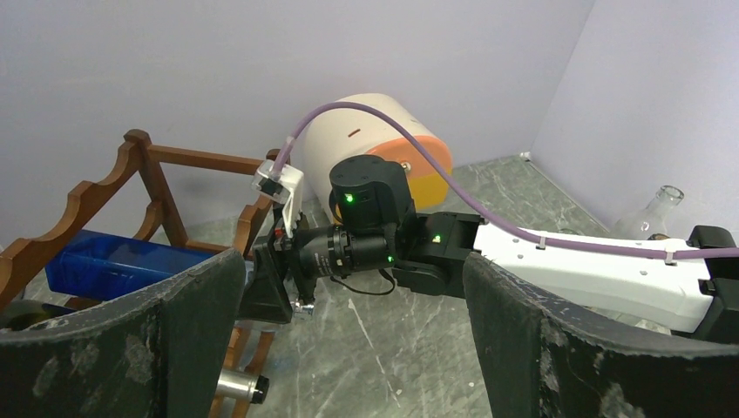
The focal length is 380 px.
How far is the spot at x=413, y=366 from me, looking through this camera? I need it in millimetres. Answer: 583 millimetres
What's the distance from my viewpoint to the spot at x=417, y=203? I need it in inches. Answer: 26.9 inches
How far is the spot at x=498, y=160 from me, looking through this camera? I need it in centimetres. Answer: 100.8 centimetres
